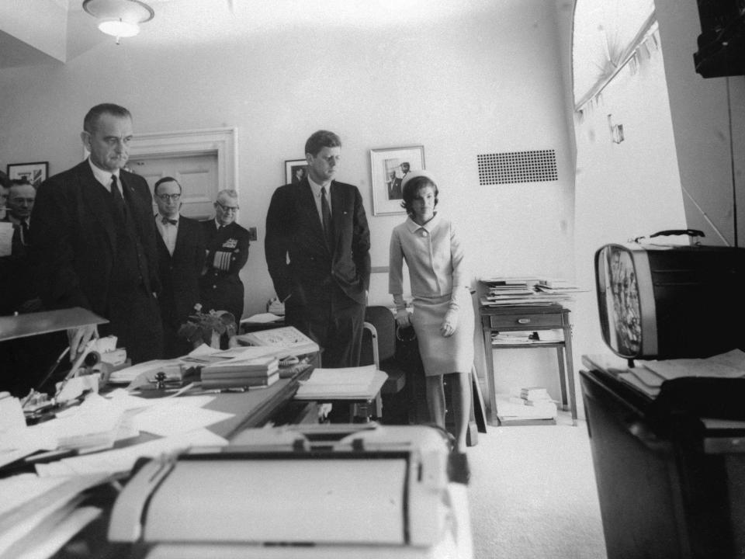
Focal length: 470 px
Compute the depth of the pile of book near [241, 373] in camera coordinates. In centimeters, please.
Approximately 162.4 cm.
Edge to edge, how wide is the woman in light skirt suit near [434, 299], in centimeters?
The woman in light skirt suit near [434, 299]: about 44.8 cm.
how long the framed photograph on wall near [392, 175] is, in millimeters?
around 499 mm
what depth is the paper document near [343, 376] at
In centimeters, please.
About 172.0 cm from the camera.
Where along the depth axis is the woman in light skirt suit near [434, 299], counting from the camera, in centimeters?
Close to 287.4 cm.
